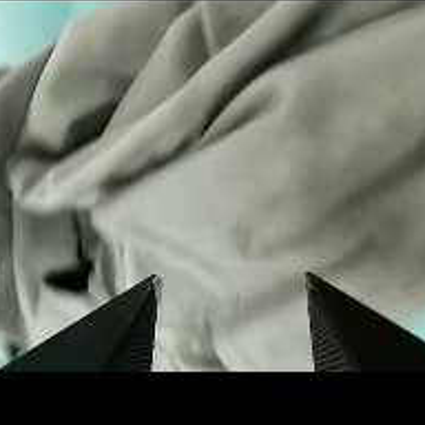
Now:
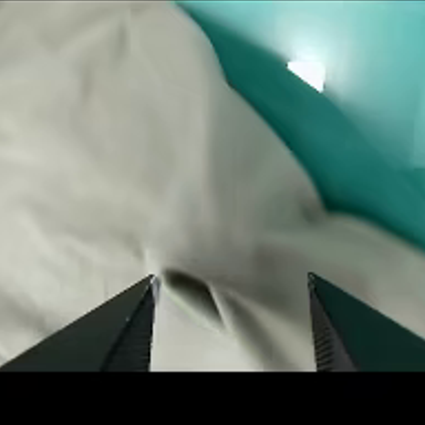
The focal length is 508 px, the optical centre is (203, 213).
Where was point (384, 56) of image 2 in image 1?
out of view
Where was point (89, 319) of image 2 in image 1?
on the gripper
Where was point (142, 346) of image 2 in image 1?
on the gripper
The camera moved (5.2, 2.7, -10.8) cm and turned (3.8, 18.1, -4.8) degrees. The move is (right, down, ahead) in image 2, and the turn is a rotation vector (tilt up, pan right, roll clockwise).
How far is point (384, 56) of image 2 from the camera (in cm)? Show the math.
Same point in image 1: out of view, so can't triangulate
Estimated depth: about 25.2 cm
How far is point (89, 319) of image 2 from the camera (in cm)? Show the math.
Same point in image 1: it moves with the camera, so can't triangulate
Estimated depth: about 13.0 cm
